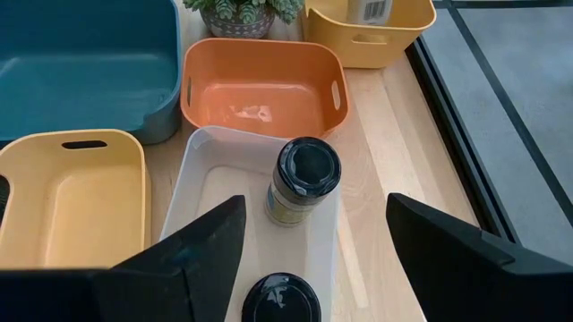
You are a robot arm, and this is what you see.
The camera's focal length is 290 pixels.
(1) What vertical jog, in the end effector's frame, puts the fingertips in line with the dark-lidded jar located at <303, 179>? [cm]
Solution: 2.4 centimetres down
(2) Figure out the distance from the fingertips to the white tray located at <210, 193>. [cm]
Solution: 19.6 centimetres
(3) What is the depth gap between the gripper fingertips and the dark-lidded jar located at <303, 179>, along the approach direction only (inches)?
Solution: 3.2 inches
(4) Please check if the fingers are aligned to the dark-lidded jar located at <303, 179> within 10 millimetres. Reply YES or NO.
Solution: NO
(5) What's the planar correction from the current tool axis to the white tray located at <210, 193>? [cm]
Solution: 8.6 centimetres left / 7.6 centimetres down
